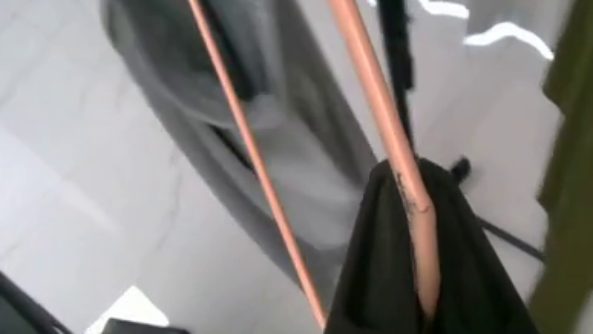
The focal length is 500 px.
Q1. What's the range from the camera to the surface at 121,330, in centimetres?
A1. roughly 116.7 cm

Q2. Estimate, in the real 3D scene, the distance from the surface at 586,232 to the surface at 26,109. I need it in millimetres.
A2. roughly 1790 mm

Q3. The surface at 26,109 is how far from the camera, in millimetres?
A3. roughly 1754 mm

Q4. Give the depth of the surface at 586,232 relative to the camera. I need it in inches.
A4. roughly 14.4 in

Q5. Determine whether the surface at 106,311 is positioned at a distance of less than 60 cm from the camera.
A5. no

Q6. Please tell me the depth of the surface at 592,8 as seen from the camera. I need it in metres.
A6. roughly 0.550 m

